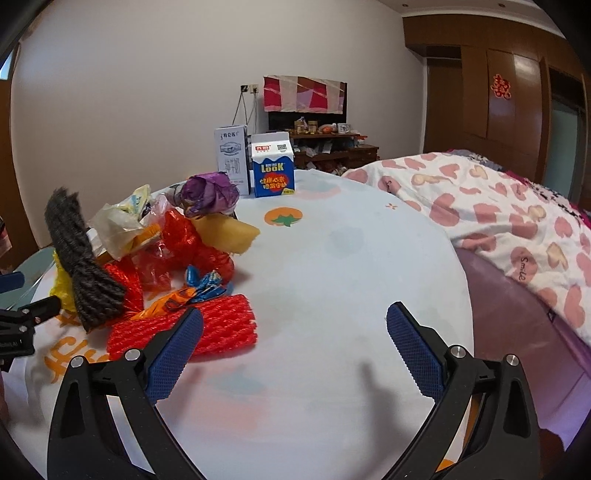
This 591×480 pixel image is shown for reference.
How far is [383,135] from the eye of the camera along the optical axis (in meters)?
2.855

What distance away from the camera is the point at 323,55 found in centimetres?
189.0

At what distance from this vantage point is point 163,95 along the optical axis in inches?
56.47

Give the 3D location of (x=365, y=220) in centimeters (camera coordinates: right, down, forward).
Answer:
(10.0, -3.0, 30.1)

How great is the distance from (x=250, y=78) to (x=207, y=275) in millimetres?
2239

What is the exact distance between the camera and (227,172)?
394mm

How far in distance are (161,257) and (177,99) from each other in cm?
202.7

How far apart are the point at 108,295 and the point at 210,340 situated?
0.093m

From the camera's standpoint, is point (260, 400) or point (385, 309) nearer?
point (260, 400)

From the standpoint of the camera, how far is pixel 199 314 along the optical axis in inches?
4.12

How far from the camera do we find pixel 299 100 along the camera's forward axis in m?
1.910

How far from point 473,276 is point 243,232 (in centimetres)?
64.8

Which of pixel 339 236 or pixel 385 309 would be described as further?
pixel 339 236

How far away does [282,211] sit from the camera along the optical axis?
0.339m

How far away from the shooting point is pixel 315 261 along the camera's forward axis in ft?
0.755

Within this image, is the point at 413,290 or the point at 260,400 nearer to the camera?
the point at 260,400

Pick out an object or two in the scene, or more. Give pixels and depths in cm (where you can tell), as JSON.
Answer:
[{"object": "TV cabinet", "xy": [336, 150], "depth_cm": 217.3}, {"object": "dark foam net sleeve", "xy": [79, 266]}, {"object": "purple wrapper", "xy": [209, 194], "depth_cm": 17.2}, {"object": "red foam net", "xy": [218, 329]}, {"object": "heart-print quilt", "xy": [499, 207]}]

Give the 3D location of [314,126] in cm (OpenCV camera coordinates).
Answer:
(20.3, -107.3, 191.7)
